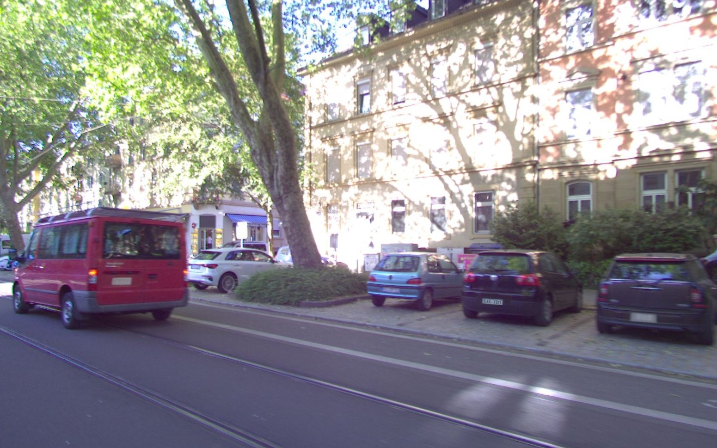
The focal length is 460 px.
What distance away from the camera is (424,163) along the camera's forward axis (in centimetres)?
2389

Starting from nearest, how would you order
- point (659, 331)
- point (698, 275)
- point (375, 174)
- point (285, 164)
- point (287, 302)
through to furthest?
1. point (698, 275)
2. point (659, 331)
3. point (287, 302)
4. point (285, 164)
5. point (375, 174)

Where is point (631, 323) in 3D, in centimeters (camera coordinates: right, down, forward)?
(453, 161, 785)

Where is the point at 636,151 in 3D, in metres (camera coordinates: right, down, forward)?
(10.10, -2.56, 17.41)

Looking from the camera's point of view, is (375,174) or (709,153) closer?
(709,153)

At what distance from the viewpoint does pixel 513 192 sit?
68.8ft

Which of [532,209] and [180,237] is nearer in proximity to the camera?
[180,237]

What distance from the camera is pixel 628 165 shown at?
57.9ft

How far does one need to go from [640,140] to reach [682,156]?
143 centimetres

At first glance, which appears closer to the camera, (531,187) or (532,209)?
(532,209)

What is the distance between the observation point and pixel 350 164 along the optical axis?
1066 inches

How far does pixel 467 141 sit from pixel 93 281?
18.6 meters

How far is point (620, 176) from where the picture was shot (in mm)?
17826

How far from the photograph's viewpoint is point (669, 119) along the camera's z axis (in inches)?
667

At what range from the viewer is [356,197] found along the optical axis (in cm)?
2661

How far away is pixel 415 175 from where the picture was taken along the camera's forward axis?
78.9 feet

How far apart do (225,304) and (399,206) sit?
13911 mm

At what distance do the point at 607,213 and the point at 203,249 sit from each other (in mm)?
13395

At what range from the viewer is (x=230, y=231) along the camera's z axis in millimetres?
38790

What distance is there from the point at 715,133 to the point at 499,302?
40.7 feet

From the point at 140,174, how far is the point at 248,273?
33.9 meters

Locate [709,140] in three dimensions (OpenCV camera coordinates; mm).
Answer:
(11774, -2726, 16152)

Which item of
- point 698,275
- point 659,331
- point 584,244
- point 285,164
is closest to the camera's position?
point 698,275
